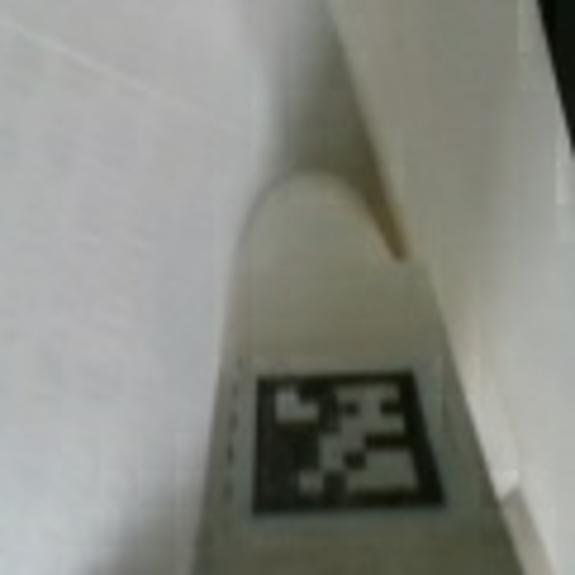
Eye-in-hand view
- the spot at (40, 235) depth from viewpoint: 14.1 centimetres
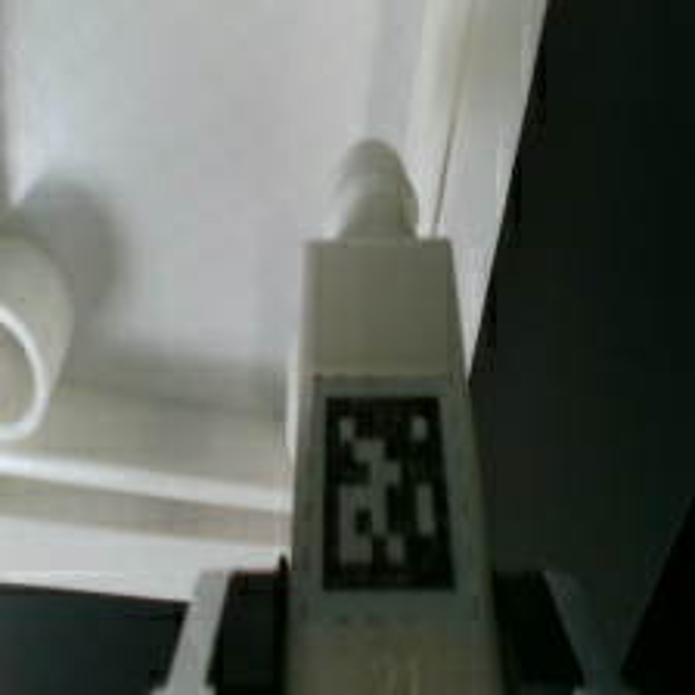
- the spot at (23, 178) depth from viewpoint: 16.7 centimetres
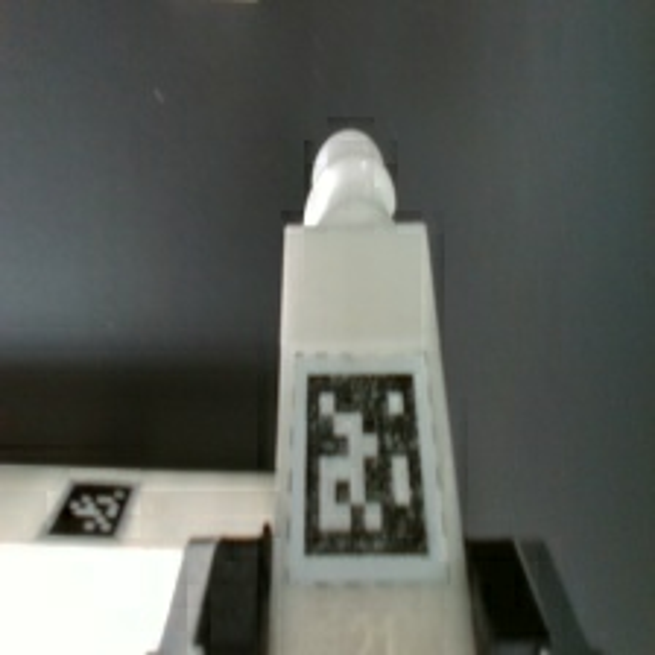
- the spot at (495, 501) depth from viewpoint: 18.0 centimetres
